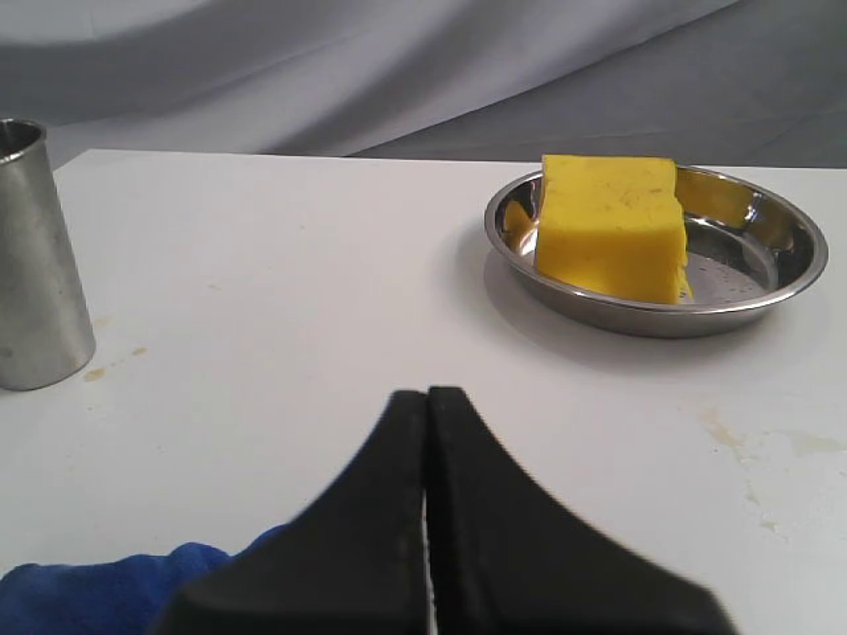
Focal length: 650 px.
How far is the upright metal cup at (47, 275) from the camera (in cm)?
40.4
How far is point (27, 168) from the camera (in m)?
0.36
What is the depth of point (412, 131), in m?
1.14
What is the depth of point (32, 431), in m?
0.38
